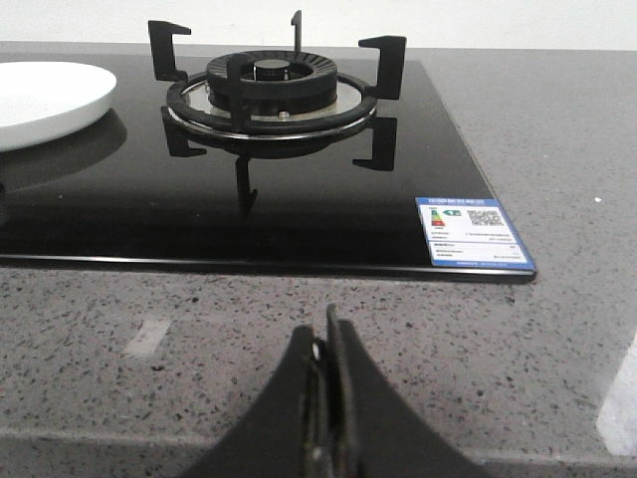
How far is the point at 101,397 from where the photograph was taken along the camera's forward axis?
0.555 feet

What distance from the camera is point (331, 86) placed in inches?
15.66

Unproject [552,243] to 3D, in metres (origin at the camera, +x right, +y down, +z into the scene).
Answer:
(0.122, 0.008, 0.254)

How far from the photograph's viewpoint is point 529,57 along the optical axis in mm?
617

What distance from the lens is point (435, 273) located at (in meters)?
0.224

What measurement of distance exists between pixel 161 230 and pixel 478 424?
0.171 meters

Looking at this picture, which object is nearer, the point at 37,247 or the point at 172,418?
the point at 172,418

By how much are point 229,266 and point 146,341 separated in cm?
5.2

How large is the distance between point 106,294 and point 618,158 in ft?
1.117

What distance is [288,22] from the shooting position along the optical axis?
659 millimetres

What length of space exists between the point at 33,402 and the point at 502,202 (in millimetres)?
252

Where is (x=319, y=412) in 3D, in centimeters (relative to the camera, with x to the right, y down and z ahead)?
(0.1, 3.2, 8.5)

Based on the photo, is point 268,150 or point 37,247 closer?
point 37,247

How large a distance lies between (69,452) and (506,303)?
0.174 metres

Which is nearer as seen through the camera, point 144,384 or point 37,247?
point 144,384

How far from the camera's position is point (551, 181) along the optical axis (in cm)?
31.5

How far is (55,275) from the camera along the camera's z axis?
226 millimetres

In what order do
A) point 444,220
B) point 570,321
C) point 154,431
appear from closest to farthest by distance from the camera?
1. point 154,431
2. point 570,321
3. point 444,220

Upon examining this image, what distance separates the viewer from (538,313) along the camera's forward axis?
20.8 cm

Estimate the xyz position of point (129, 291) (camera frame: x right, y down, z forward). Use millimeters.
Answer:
(-82, 28, 217)

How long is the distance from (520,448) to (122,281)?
0.172 m

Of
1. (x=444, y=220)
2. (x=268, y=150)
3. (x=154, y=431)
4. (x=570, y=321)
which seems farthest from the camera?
(x=268, y=150)

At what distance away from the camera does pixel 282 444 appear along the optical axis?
6.8 centimetres
